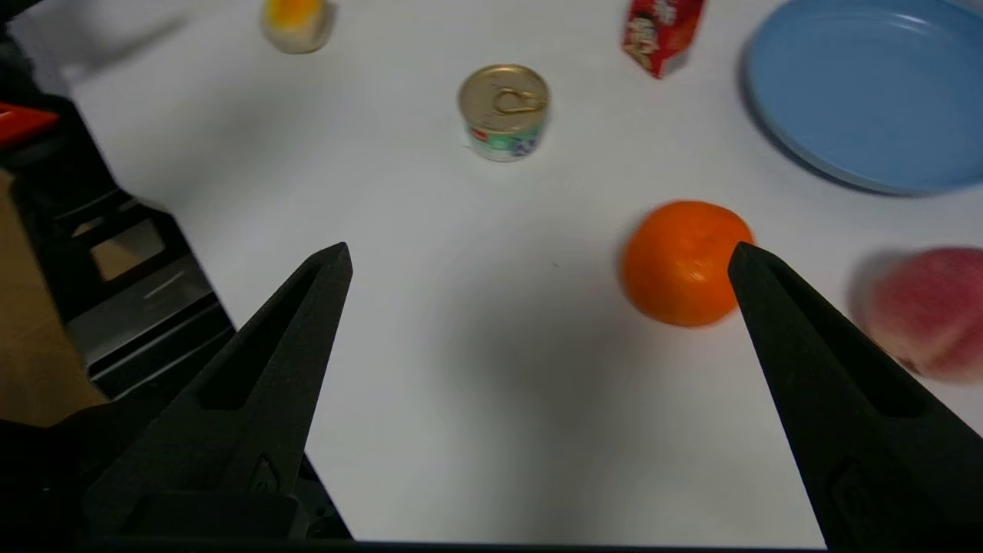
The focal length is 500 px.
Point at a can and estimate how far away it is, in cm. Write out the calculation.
Pixel: (504, 111)
Endpoints: (503, 64), (503, 161)
Apparent size = 161 - 64 = 97 px
Physical size ≈ 7.2 cm
Depth = focal length * physical size / apparent size = 500 * 7.2 / 97 = 37.1 cm
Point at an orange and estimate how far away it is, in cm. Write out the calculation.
Pixel: (683, 261)
Endpoints: (666, 323), (702, 201)
Apparent size = sqrt((702 - 666)^2 + (323 - 201)^2) = 127 px
Physical size ≈ 7.3 cm
Depth = focal length * physical size / apparent size = 500 * 7.3 / 127 = 28.7 cm
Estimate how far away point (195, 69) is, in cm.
43.6
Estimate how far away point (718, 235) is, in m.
0.260
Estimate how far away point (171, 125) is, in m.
0.410
